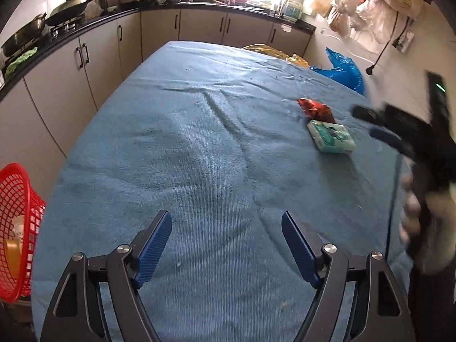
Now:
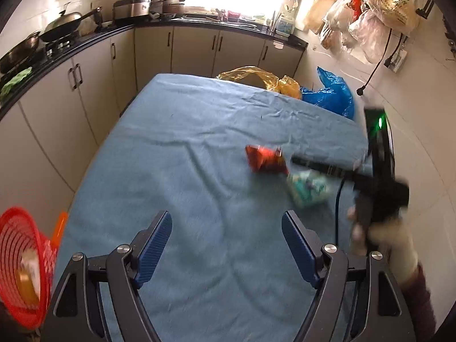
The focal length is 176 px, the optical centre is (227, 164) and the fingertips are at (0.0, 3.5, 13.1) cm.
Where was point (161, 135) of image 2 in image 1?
[175, 84]
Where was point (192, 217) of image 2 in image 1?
[210, 155]
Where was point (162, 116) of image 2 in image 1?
[175, 70]
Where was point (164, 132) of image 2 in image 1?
[178, 81]
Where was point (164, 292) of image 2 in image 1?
[173, 245]
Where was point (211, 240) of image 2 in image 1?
[234, 180]
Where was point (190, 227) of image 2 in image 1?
[208, 165]
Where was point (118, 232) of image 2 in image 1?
[120, 171]
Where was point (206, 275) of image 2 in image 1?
[227, 222]
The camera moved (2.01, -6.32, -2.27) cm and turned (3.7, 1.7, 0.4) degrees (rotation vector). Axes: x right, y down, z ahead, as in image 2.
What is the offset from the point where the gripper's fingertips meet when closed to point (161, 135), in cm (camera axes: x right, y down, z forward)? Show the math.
Match in image 1: (175, 84)
Lens distortion: too large to triangulate
Depth by eye ~ 28.4 cm
Right of the camera ~ -11.2 cm
Down from the camera ~ -5.0 cm
From the fingertips = (right, down, depth) - fingertips = (-11.2, -5.0, 28.4) - (0.0, 3.5, 13.1) = (-11.2, -8.5, 15.3) cm
Between the fingers? no
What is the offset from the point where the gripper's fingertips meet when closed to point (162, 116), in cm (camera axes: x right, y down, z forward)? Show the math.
Match in image 1: (175, 70)
Lens distortion: too large to triangulate
Depth by eye ~ 31.8 cm
Right of the camera ~ -12.6 cm
Down from the camera ~ -9.5 cm
From the fingertips = (right, down, depth) - fingertips = (-12.6, -9.5, 31.8) - (0.0, 3.5, 13.1) = (-12.6, -13.0, 18.7) cm
Between the fingers? no
